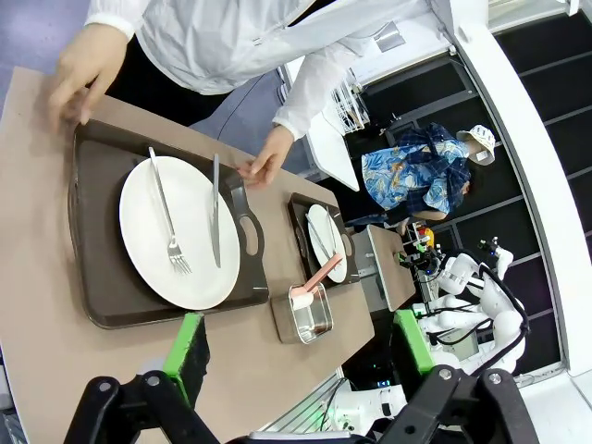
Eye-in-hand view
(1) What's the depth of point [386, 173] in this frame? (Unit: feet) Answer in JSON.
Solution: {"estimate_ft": 6}
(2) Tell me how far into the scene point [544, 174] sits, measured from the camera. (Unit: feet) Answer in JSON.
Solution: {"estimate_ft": 11}
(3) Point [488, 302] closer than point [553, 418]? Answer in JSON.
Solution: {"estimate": true}
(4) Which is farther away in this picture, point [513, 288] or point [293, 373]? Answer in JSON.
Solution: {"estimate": "point [513, 288]"}
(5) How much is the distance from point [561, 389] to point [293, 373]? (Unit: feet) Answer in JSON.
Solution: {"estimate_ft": 14}
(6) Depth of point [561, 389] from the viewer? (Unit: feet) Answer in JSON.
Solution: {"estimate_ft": 9}
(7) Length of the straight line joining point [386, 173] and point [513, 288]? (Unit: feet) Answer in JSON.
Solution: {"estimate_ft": 10}
